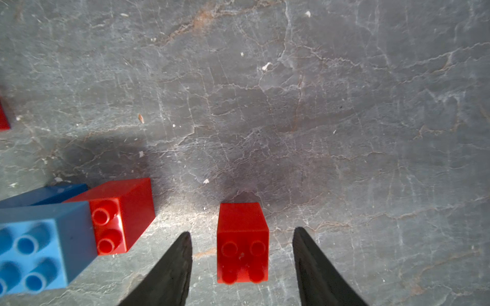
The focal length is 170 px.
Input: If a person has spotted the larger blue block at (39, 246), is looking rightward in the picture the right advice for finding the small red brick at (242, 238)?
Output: Yes.
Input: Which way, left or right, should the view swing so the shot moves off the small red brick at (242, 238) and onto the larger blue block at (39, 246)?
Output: Left.
